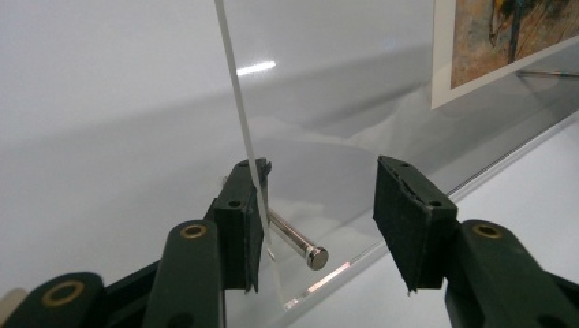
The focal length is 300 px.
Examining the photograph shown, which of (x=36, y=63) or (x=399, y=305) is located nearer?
(x=399, y=305)

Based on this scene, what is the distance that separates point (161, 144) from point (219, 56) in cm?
7.9

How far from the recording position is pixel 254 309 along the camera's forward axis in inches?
4.74

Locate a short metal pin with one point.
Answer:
(291,239)

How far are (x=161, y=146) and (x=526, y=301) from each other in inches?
5.90

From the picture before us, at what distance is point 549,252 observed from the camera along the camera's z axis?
17.9 cm

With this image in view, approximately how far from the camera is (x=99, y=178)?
135 mm

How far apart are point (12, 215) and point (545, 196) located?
0.998ft

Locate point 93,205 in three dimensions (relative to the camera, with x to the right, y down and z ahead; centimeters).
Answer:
(-8.5, 1.8, 12.8)

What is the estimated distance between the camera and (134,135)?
15.1cm

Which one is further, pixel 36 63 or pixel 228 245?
pixel 36 63

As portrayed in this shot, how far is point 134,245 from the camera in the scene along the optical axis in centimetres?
12.3

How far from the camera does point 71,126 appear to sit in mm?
145

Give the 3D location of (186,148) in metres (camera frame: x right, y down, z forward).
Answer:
(-0.054, -0.008, 0.154)

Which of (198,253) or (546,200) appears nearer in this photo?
(198,253)

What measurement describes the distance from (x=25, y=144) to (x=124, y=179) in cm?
4.8

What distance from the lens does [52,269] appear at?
0.112 meters

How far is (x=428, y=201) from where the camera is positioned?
7.2cm
